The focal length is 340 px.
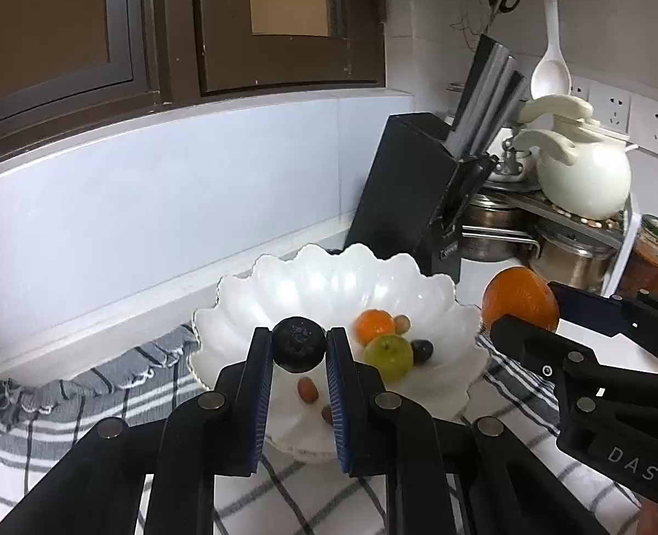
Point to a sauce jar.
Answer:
(648, 257)

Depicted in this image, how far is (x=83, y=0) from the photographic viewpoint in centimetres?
25.2

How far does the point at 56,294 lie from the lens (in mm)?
284

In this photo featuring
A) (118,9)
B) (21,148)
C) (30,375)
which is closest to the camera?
(21,148)

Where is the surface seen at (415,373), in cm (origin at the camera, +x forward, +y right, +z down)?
(32.9, 9.0, 11.0)

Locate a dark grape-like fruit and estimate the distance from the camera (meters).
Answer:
[424,352], 0.331 meters

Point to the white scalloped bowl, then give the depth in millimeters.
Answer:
(330, 285), 424 millimeters

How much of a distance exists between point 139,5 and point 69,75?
0.458 feet

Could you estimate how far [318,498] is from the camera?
8.97 inches

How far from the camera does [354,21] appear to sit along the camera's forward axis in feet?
1.527

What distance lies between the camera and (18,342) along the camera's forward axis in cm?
26.3

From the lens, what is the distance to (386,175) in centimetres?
40.5

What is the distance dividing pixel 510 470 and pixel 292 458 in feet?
0.810

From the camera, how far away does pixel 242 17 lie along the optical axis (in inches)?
13.76

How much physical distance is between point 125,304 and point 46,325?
0.108 metres

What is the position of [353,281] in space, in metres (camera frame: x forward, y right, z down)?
(0.424, 0.031, 0.017)

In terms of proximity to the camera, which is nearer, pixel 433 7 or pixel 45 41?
pixel 45 41

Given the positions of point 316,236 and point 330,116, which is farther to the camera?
point 316,236

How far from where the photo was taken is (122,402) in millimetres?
290

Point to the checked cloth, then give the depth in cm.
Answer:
[281, 515], 21.3 cm

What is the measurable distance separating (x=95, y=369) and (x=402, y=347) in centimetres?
33.9
